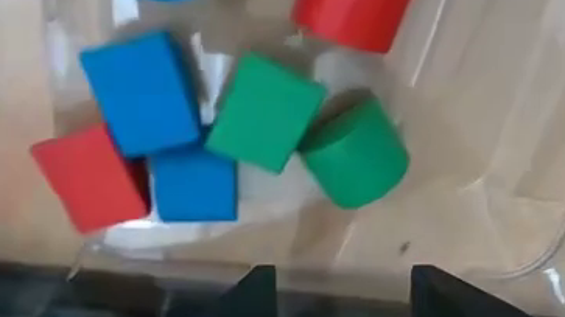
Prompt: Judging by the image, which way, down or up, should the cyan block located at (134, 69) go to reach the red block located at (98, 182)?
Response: down

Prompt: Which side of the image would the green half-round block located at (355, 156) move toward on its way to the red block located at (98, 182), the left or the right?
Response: left

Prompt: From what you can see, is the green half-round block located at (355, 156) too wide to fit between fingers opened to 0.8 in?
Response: yes

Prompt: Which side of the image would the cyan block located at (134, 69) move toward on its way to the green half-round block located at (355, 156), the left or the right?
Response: right

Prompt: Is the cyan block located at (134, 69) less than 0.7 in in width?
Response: no

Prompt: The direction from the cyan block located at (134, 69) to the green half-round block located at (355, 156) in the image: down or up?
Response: down

